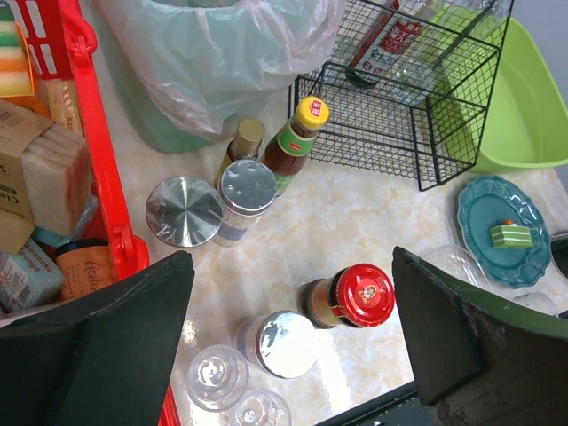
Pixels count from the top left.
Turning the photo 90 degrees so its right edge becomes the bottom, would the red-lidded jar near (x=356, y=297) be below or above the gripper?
below
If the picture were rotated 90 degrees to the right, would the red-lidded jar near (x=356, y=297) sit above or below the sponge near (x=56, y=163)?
below
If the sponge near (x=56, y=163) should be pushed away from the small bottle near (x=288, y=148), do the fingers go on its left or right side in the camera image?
right
